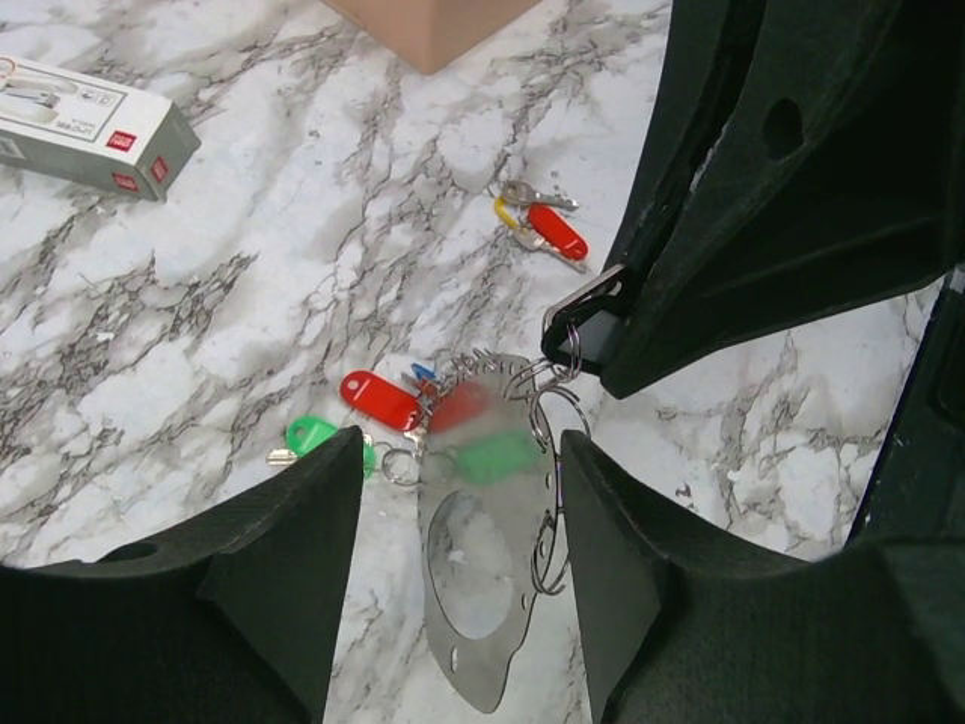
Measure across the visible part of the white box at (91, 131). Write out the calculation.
True size ≈ 6.1 cm
Endpoints: (79, 181), (105, 80)
Apparent size = sqrt((105 - 79)^2 + (181 - 80)^2) = 104 px
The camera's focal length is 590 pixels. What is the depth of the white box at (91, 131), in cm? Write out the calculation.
Distance from the camera = focal length * true size / apparent size = 590 * 6.1 / 104 = 34.6 cm
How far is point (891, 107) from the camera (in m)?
0.101
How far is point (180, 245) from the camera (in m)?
0.346
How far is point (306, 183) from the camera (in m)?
0.378
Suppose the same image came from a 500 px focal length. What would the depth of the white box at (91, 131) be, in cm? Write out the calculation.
Distance from the camera = focal length * true size / apparent size = 500 * 6.1 / 104 = 29.3 cm
